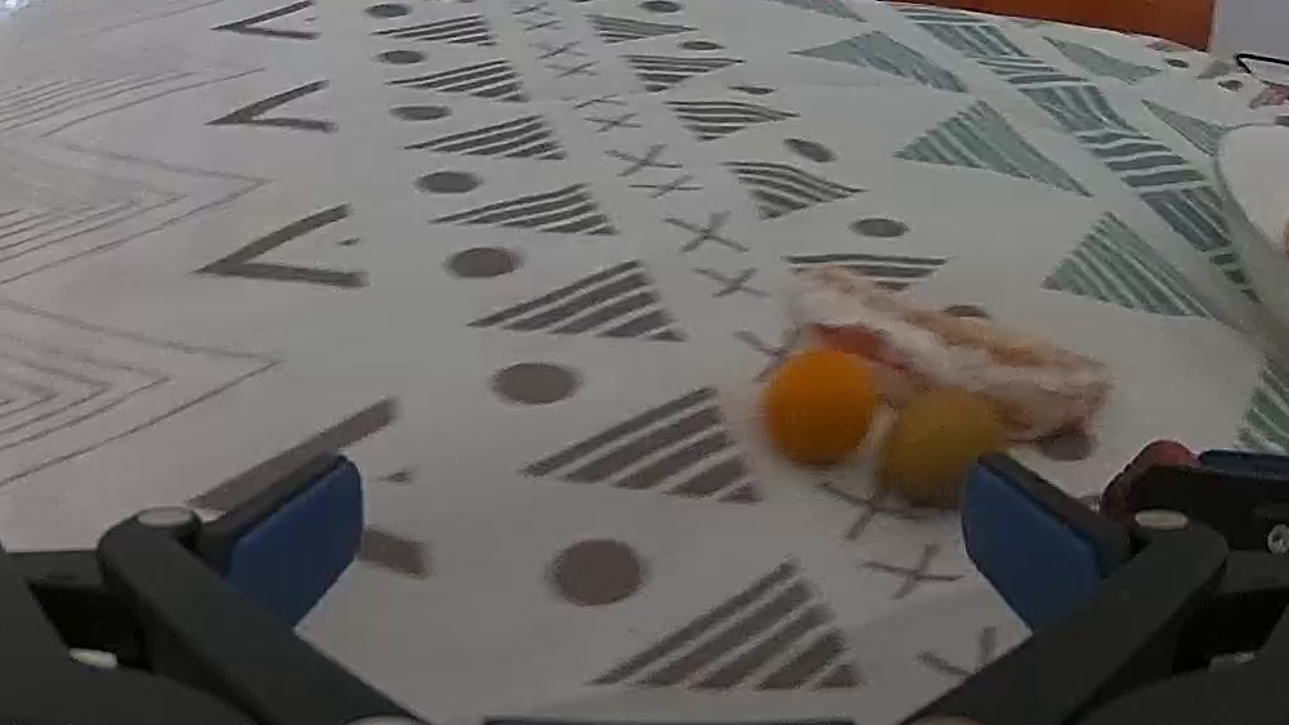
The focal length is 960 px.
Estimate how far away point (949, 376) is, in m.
0.22
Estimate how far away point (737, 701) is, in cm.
15.5
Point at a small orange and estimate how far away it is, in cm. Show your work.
Pixel: (823, 397)
Opposite edges: (799, 461), (836, 351)
Size in pixels = √((836 - 799)² + (461 - 351)²) = 116 px
Physical size ≈ 2.5 cm
Distance from the camera = focal length × physical size / size in pixels = 960 × 2.5 / 116 = 20.7 cm
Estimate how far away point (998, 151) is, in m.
0.36
